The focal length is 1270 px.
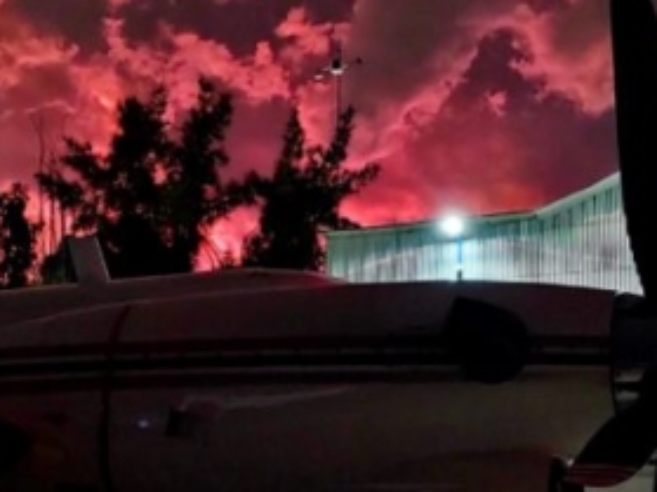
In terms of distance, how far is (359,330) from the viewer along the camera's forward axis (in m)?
6.74

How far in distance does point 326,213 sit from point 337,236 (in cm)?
1952

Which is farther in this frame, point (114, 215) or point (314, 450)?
point (114, 215)

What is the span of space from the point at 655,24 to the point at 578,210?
1686 centimetres

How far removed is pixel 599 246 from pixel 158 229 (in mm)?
23031

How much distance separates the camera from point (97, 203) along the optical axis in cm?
4422

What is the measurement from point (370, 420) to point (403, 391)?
23cm

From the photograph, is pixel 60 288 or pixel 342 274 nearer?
pixel 60 288

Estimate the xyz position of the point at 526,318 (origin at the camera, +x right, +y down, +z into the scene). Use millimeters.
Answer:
(1026, 380, 6574)

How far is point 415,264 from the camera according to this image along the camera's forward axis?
82.0 feet

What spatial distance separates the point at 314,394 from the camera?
6.66 m

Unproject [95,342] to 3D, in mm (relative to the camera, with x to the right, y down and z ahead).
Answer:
(-1325, 549, 7181)

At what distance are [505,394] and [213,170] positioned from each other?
39197 millimetres

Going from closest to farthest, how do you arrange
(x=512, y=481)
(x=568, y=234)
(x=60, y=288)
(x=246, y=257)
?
(x=512, y=481) → (x=60, y=288) → (x=568, y=234) → (x=246, y=257)

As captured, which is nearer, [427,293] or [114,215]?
[427,293]

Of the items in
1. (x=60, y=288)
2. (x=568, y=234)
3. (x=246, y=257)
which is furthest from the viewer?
(x=246, y=257)

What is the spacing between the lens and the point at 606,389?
6418mm

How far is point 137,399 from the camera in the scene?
22.8ft

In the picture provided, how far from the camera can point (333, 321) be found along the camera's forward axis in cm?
682

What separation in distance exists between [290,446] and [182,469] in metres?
0.62

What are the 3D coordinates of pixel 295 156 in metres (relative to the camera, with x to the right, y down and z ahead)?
(-1.20, -3.23, 46.23)

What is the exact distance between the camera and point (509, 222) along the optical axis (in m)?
24.3

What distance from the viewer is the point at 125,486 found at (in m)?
6.90
